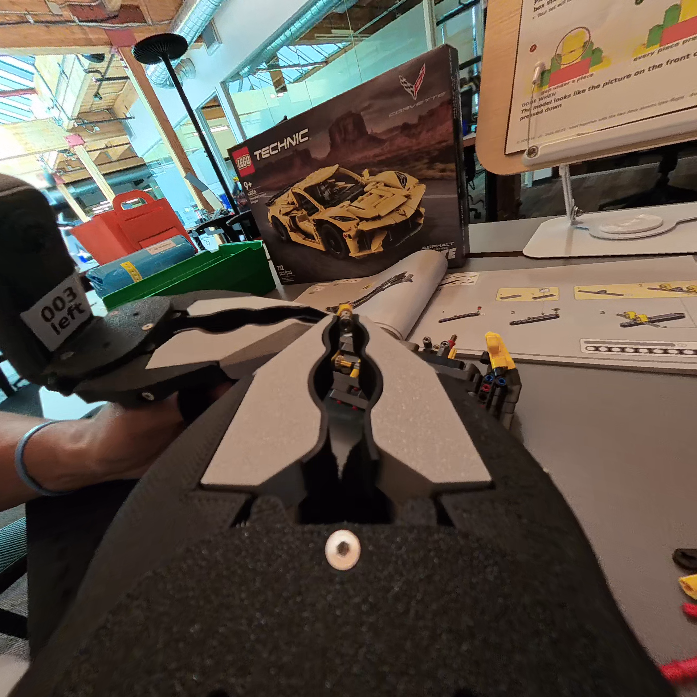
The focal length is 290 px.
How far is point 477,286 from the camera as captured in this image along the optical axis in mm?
389

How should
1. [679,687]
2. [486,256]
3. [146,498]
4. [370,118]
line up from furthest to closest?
[486,256] > [370,118] > [679,687] > [146,498]

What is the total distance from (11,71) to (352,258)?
7018 millimetres

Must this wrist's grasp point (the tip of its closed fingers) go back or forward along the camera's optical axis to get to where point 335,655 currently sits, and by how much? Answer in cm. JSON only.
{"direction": "back", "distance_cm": 11.3}

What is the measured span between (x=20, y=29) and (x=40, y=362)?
5.878 meters

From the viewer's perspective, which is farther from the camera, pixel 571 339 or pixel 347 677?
pixel 571 339

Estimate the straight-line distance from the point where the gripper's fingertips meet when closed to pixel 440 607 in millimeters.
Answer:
122

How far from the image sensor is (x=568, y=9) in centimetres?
30.6

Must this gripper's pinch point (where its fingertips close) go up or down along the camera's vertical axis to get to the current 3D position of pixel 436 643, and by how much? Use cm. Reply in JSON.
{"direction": "down", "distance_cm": 5.6}

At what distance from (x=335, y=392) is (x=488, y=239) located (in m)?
0.442

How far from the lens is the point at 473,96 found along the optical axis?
1.997m

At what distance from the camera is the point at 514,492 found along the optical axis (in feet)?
0.203

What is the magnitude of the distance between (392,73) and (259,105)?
611.2cm

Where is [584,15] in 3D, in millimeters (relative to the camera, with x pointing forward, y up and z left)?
(299, 340, -241)

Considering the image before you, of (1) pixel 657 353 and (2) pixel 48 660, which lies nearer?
(2) pixel 48 660

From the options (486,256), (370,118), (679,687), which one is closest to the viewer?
(679,687)

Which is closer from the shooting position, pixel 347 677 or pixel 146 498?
pixel 347 677

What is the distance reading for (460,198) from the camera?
419 mm

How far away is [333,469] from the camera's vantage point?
0.223m

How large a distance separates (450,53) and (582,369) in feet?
1.227

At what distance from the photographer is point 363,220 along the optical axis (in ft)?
1.586

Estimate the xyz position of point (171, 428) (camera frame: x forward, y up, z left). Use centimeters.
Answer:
(19.4, -5.3, 11.8)

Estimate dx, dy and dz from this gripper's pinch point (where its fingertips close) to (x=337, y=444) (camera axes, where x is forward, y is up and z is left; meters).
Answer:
(0.096, -0.097, 0.008)

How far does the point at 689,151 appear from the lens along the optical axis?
2.285 m

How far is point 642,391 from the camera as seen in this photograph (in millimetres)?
208

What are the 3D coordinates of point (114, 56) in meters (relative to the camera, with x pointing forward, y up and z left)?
(4.304, 4.304, 3.438)

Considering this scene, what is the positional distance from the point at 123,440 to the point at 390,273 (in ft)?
1.244
